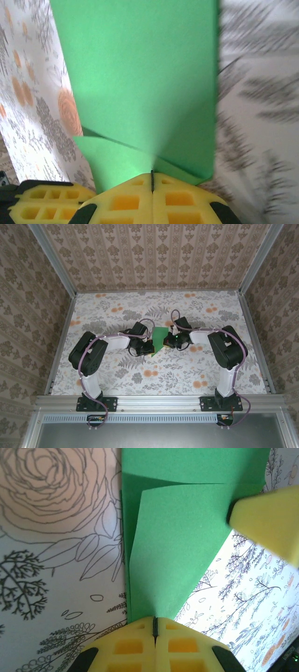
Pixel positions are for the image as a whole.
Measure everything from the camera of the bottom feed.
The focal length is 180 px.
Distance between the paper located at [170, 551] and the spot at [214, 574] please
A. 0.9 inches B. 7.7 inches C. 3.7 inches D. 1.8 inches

D

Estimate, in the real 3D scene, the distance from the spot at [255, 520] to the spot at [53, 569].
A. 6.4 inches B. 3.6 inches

B

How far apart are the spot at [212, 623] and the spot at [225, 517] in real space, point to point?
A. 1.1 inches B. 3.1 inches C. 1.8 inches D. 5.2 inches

B

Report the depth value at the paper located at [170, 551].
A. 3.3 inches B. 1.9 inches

A

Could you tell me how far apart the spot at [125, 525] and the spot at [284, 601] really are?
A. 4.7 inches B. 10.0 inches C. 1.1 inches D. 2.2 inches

B

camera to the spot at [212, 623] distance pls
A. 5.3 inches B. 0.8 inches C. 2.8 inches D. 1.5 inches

A

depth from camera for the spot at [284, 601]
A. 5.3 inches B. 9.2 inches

B

